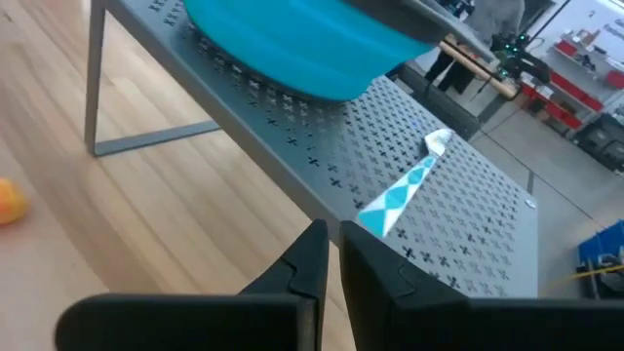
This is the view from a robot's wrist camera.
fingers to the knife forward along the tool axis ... 3.5 cm
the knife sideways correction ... 2.1 cm to the right
